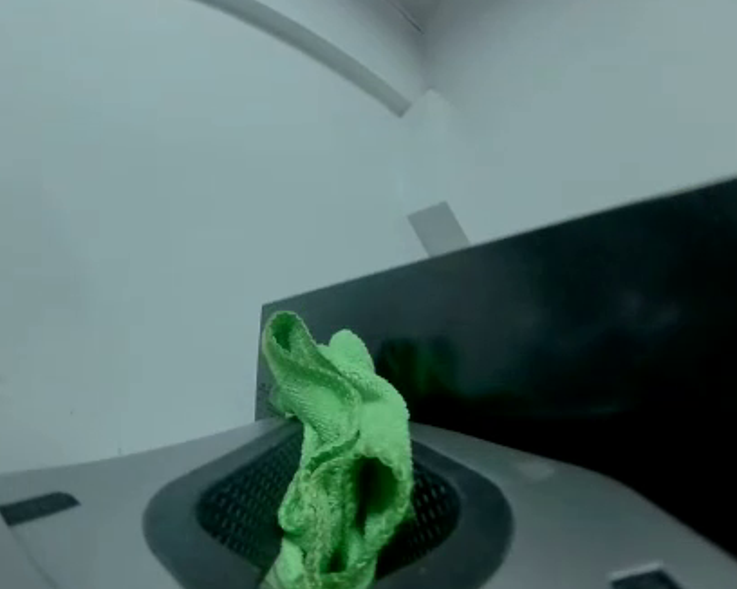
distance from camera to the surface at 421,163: 92.8cm
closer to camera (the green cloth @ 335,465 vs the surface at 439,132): The green cloth @ 335,465
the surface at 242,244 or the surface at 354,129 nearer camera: The surface at 242,244
